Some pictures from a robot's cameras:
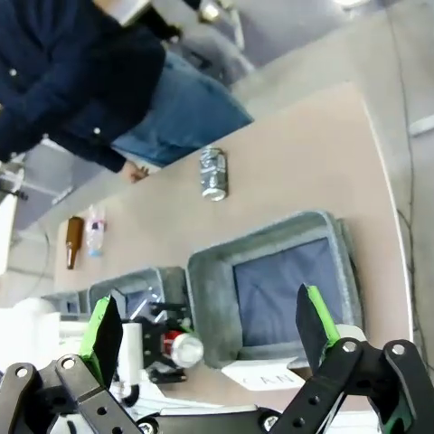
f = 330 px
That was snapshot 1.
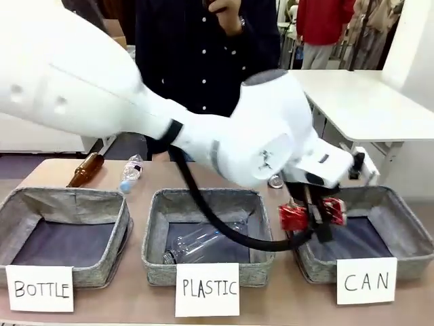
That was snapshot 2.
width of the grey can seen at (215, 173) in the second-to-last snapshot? About 61 mm.
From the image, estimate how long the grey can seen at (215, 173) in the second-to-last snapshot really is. About 121 mm.
